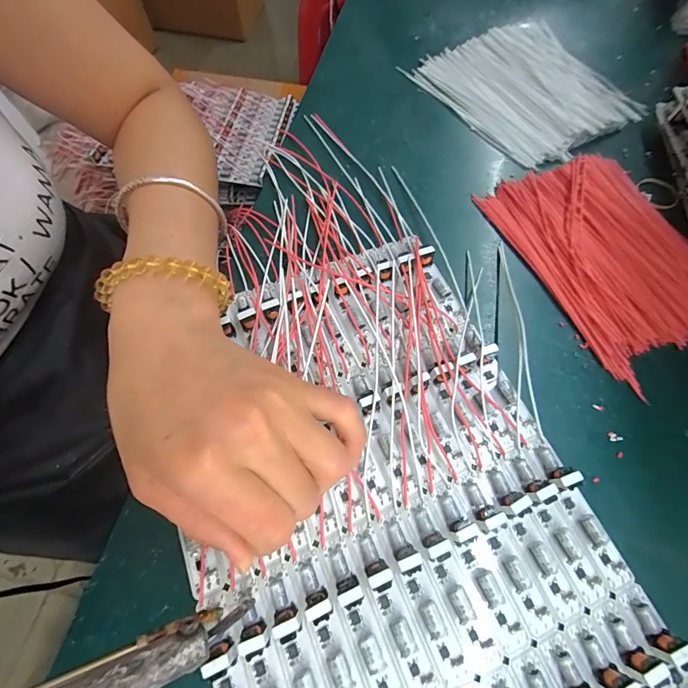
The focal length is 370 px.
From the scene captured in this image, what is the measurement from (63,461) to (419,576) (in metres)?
0.31

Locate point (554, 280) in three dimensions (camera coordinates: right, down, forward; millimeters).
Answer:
(139, -42, 242)

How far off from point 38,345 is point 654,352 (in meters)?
0.42

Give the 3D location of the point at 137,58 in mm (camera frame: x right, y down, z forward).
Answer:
(-138, -191, 245)

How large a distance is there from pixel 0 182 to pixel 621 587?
14.82 inches

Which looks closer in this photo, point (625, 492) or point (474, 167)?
point (625, 492)

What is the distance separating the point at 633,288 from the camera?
233mm

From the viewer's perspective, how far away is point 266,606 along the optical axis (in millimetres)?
169

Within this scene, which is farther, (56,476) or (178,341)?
(56,476)

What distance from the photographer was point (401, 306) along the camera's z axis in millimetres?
224

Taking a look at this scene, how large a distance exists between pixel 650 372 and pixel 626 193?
0.454 ft

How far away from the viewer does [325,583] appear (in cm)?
17.3

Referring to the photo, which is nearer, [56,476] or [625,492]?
[625,492]

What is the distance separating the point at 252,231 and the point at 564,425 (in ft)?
0.76

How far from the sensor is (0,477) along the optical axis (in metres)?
0.30

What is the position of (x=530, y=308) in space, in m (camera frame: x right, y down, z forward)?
(0.123, -0.024, 0.242)

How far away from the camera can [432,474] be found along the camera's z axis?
194mm

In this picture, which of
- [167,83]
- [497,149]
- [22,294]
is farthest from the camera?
[497,149]

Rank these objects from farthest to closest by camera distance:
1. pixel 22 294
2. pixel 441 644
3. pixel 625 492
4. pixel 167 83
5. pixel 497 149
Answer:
pixel 497 149, pixel 167 83, pixel 22 294, pixel 625 492, pixel 441 644

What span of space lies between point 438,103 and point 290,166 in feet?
0.49

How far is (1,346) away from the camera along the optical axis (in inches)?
9.23

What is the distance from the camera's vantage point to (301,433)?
0.16 metres

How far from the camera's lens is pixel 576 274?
9.51 inches
